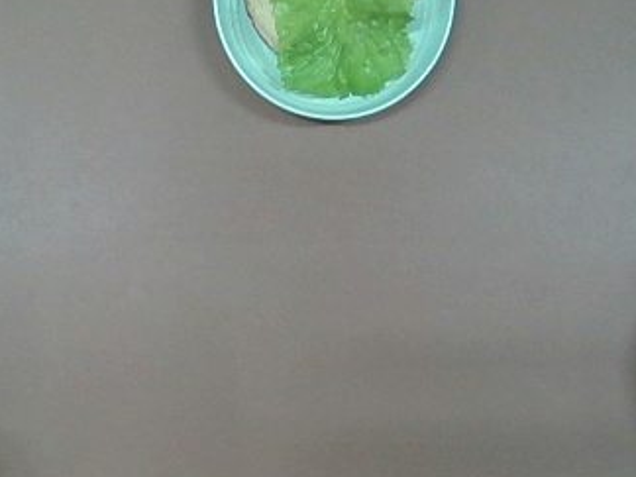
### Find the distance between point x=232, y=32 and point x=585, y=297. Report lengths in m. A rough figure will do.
They're about 0.38 metres apart.

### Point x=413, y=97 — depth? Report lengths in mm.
It's 689 millimetres away.

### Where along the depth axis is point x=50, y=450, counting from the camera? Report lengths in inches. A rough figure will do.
Its depth is about 25 inches.

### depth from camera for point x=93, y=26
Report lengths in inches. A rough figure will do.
That's 26 inches.

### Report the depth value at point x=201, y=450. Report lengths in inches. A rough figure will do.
It's 26 inches away.

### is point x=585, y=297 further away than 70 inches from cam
no

